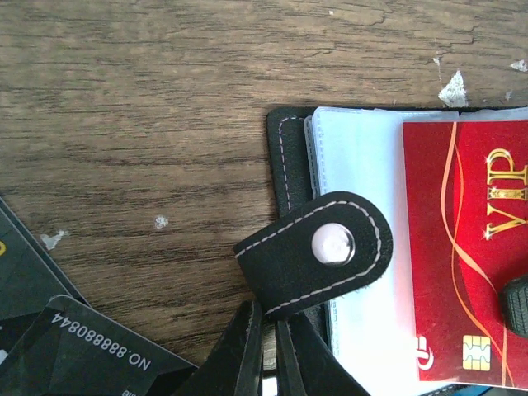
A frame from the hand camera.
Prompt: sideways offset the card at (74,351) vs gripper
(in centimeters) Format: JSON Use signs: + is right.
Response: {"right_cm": -4.9}

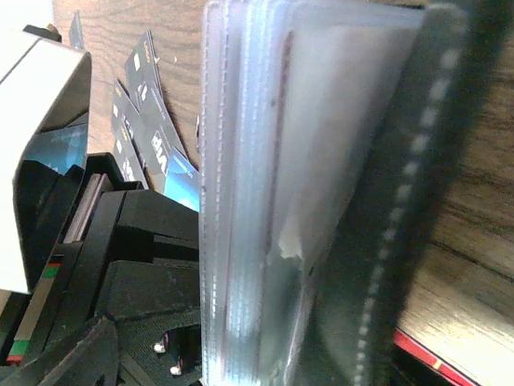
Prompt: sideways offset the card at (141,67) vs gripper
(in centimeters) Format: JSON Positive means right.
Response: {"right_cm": -6.2}

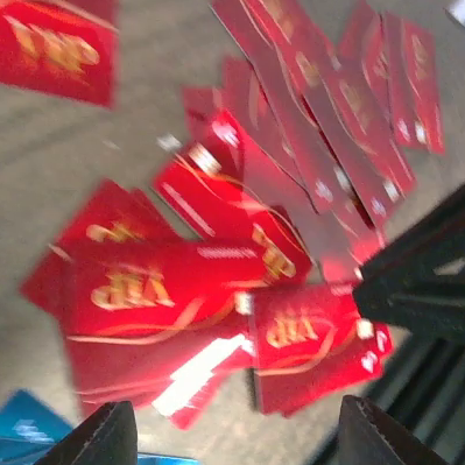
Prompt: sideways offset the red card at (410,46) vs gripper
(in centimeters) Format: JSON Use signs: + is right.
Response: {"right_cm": 11.3}

